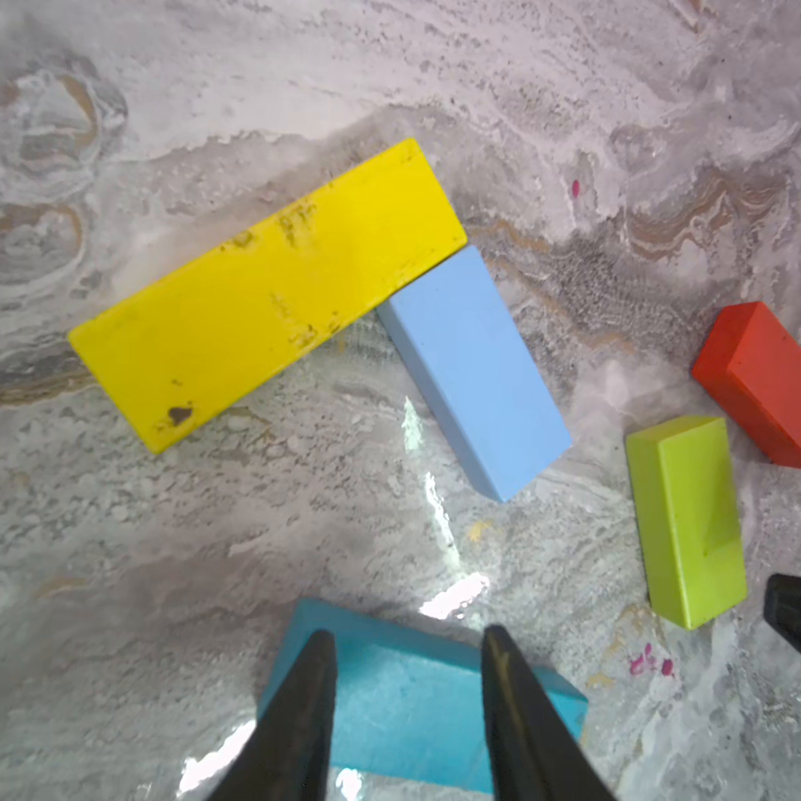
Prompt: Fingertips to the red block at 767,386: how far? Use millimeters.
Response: It measures 150 millimeters.

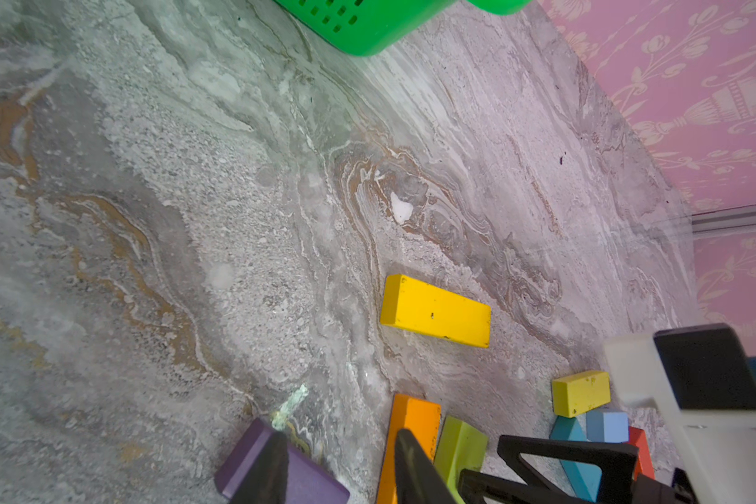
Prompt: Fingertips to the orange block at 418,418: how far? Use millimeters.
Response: It measures 106 millimeters.

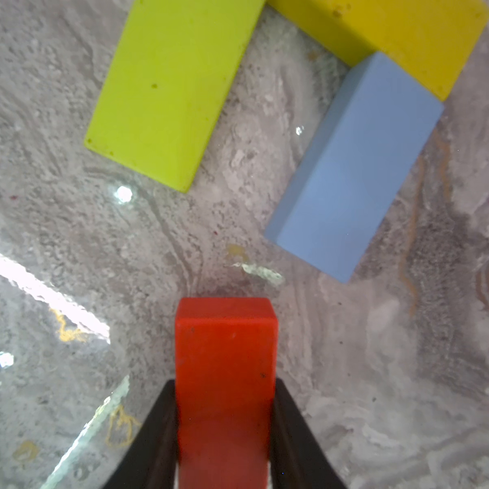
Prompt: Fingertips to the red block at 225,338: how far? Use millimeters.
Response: It measures 31 millimeters.

